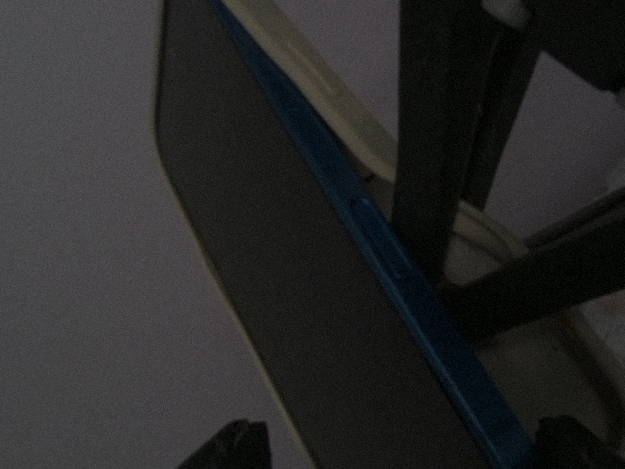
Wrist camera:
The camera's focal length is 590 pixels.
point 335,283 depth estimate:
114 millimeters
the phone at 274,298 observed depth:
146 millimeters
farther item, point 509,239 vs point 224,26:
Point 224,26
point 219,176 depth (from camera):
157 millimeters
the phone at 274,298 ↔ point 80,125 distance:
235 millimeters
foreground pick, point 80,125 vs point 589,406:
Point 589,406
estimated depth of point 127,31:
333 millimeters
